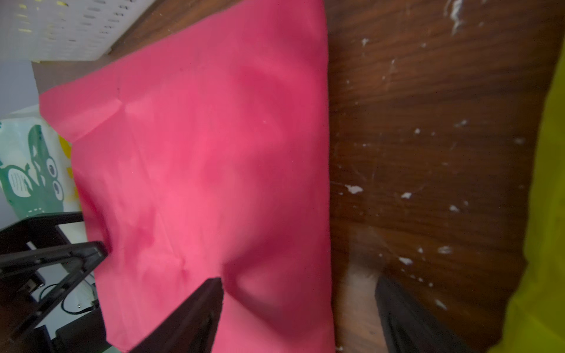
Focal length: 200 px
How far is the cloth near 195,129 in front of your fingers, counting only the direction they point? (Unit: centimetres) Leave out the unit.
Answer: 2.8
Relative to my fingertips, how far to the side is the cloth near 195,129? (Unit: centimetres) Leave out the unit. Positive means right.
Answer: -4.7
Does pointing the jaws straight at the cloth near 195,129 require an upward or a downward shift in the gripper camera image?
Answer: up
